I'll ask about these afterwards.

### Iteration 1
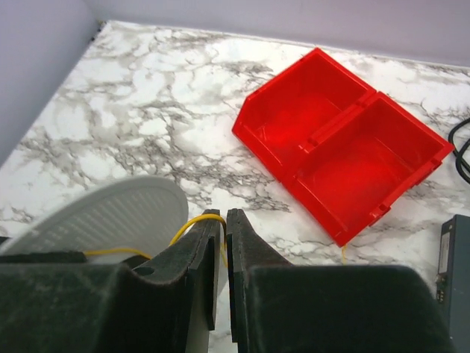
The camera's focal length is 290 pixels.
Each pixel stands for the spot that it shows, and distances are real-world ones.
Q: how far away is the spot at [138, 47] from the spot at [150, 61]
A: Approximately 56 mm
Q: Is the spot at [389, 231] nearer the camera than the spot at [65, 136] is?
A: Yes
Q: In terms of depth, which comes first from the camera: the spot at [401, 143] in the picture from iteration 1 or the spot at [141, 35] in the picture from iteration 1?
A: The spot at [401, 143] in the picture from iteration 1
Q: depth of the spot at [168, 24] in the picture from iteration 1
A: Approximately 663 mm

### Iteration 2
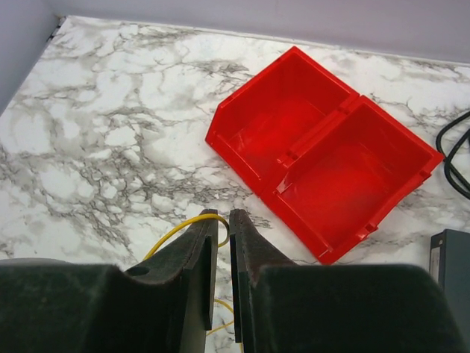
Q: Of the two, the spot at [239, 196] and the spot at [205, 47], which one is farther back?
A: The spot at [205, 47]
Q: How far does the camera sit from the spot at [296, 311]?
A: Approximately 31 mm
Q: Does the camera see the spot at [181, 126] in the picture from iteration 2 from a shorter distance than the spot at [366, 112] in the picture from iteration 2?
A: No

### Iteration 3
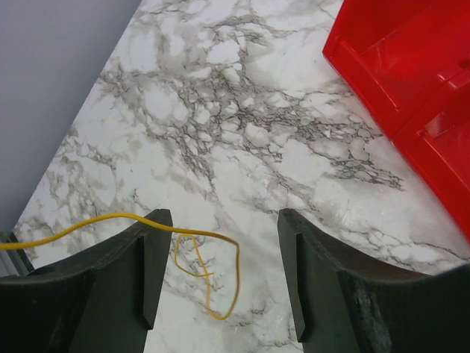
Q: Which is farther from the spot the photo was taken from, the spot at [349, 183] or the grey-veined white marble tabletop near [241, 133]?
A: The grey-veined white marble tabletop near [241, 133]
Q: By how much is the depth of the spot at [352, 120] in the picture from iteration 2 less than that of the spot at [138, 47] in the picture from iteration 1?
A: 267 mm
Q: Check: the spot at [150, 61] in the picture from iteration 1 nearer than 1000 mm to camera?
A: Yes
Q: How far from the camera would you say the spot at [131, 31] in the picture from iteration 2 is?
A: Approximately 592 mm
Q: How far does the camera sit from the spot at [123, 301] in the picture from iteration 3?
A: Approximately 86 mm
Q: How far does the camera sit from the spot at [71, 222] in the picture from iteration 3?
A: Approximately 481 mm
